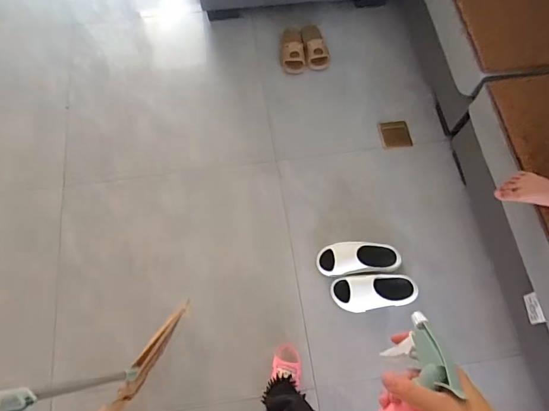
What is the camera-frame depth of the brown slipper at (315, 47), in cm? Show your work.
Opposite edges: (311, 24), (319, 70)
True size parallel to the image plane ~ 19.6 cm
Size in the image = sqrt((319 - 311)**2 + (70 - 24)**2) = 47 px
Focal length ~ 380 px
Distance = focal length * true size / size in the image = 380 * 19.6 / 47 = 158.5 cm
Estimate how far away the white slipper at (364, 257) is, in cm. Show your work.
Opposite edges: (316, 263), (400, 255)
True size parallel to the image plane ~ 28.3 cm
Size in the image = sqrt((400 - 316)**2 + (263 - 255)**2) = 84 px
Distance = focal length * true size / size in the image = 380 * 28.3 / 84 = 128.0 cm
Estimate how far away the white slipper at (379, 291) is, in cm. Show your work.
Opposite edges: (331, 295), (418, 290)
True size parallel to the image plane ~ 28.3 cm
Size in the image = sqrt((418 - 331)**2 + (295 - 290)**2) = 87 px
Distance = focal length * true size / size in the image = 380 * 28.3 / 87 = 123.6 cm
